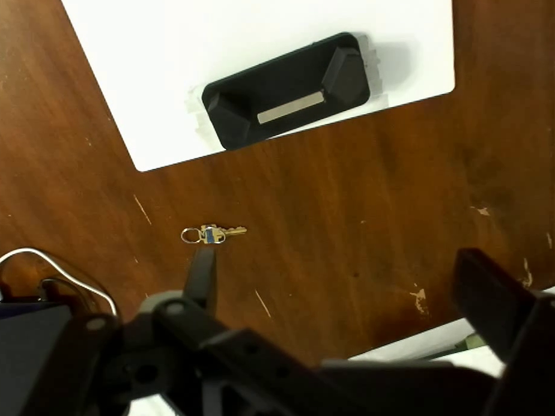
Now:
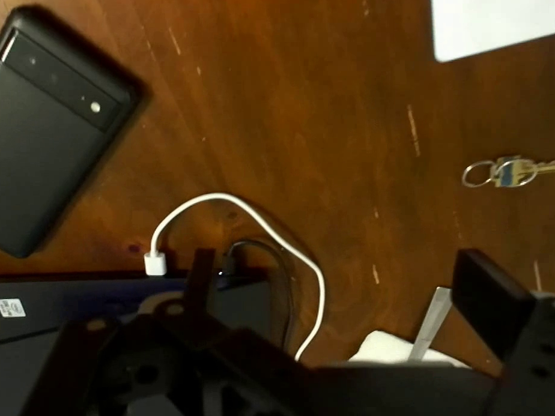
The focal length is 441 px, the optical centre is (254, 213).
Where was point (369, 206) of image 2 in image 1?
[129, 255]
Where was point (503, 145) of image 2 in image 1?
[203, 218]
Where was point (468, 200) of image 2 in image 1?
[194, 251]
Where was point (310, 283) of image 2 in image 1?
[105, 305]
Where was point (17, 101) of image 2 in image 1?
out of view
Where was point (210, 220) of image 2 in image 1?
[26, 264]
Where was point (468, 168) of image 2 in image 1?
[183, 232]
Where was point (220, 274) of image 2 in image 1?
[39, 299]
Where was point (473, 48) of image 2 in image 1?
[159, 164]
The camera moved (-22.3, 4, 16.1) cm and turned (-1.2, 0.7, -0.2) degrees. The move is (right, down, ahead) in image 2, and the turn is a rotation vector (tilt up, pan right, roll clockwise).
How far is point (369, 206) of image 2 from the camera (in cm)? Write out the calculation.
Same point in image 1: (129, 255)
Lens distortion: small
With the camera's turn undone = (129, 255) rotated by (1.2, -0.7, 0.2) degrees = (123, 245)
Parallax in x = 123 - 369 = -246 px
Pixels from centre = 123 - 254 = -131 px
Depth = (focal length * move right - pixels from centre * move ahead) / parallax = (441 * (-22.3) - (-131) * 16.1) / (-246) = (-9834.3 - (-2109.1)) / (-246) = -7725.2 / (-246) = 31.4 cm
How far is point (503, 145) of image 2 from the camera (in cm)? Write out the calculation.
Same point in image 1: (203, 218)
Lens distortion: small
With the camera's turn undone = (203, 218) rotated by (1.2, -0.7, 0.2) degrees = (198, 209)
Parallax in x = 198 - 503 = -305 px
Pixels from centre = 198 - 254 = -56 px
Depth = (focal length * move right - pixels from centre * move ahead) / parallax = (441 * (-22.3) - (-56) * 16.1) / (-305) = (-9834.3 - (-901.6)) / (-305) = -8932.7 / (-305) = 29.3 cm
